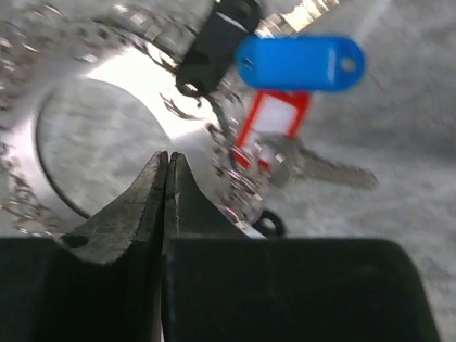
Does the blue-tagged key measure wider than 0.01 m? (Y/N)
Y
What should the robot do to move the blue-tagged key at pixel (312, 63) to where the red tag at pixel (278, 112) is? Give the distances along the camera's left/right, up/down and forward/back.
left by 0.009 m; down by 0.019 m; forward by 0.017 m
